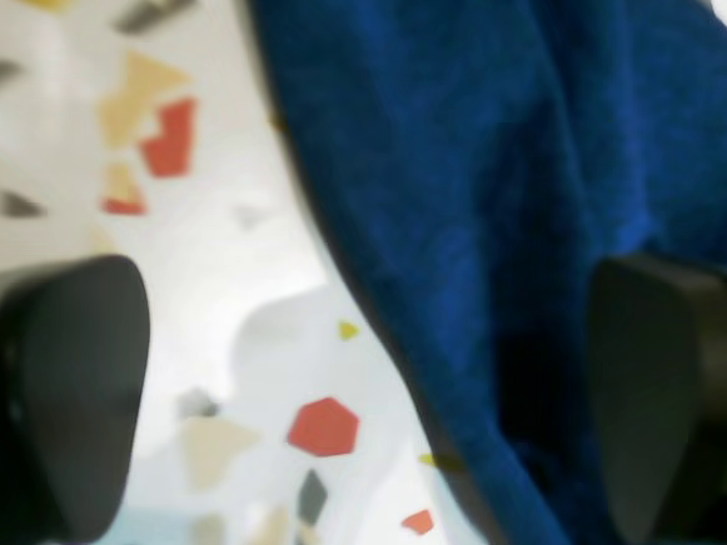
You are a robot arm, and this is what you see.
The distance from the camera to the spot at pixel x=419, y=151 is 131 mm.
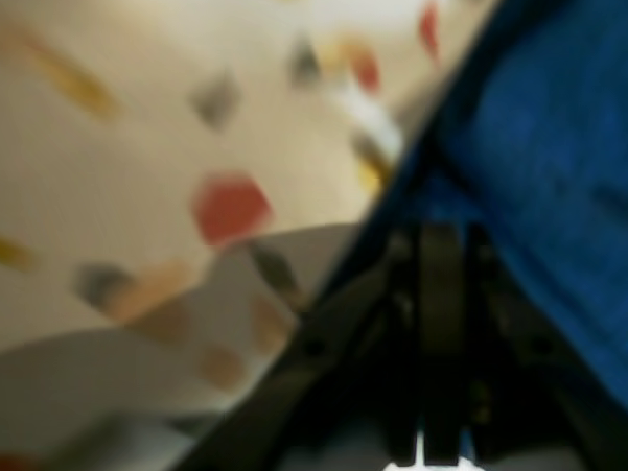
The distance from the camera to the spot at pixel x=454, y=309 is 95 mm.
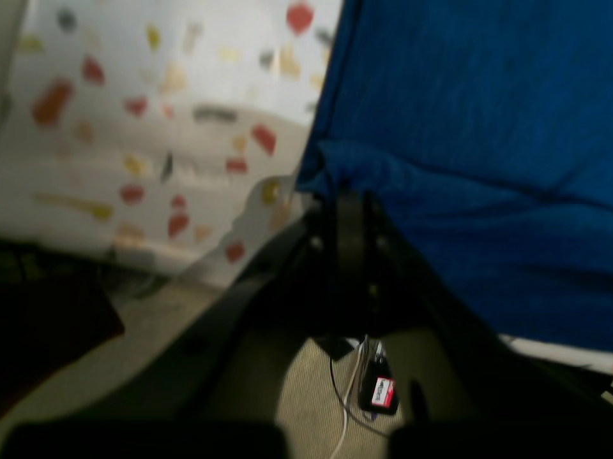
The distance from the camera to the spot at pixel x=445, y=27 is 160 mm.
